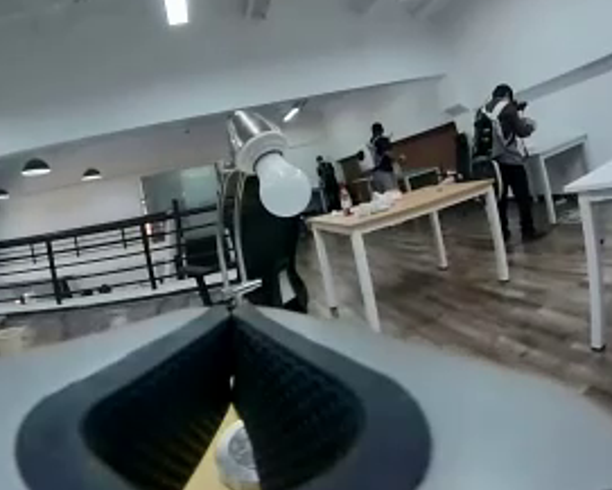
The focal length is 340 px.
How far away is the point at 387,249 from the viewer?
4308 mm

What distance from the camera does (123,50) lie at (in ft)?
11.308

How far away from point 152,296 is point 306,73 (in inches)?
138.81

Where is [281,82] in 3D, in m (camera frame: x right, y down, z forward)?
(-0.272, -2.103, 4.114)

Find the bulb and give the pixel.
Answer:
[281,179]

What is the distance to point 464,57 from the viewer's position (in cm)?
437.2

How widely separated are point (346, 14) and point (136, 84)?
3.160 metres

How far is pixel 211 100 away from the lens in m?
3.909

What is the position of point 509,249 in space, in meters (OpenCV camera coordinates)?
(1.869, 0.119, 3.117)

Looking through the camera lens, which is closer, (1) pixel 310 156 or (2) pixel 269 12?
(2) pixel 269 12

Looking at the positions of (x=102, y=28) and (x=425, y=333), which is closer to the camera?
(x=425, y=333)

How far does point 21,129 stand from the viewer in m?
3.277

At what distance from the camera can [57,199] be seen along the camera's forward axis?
4.335 m

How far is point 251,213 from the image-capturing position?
1.592 meters

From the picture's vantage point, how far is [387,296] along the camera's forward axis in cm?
288.5

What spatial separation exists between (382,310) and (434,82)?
4.186 metres

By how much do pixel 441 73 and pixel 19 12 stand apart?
591.2 cm

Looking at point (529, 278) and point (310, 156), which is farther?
point (310, 156)
